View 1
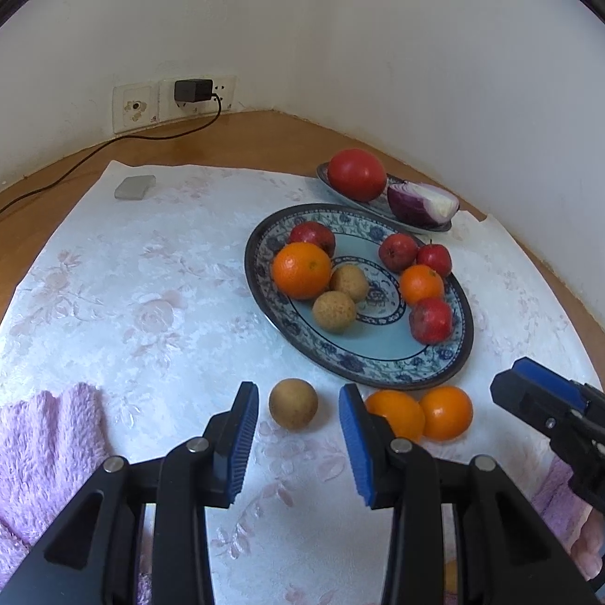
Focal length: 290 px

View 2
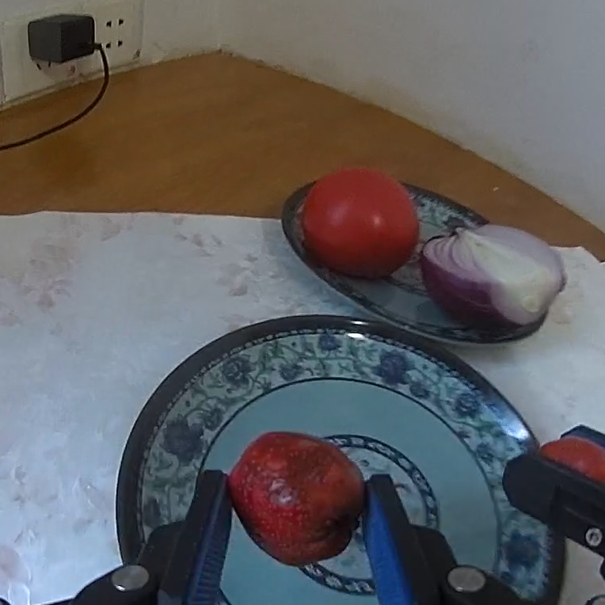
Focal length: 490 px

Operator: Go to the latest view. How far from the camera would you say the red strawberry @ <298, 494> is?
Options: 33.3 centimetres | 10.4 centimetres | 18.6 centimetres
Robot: 10.4 centimetres
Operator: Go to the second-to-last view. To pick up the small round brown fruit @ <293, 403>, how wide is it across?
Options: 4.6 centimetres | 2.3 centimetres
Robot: 2.3 centimetres
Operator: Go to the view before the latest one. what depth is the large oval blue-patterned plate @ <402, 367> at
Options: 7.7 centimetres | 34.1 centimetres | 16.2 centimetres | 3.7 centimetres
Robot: 16.2 centimetres
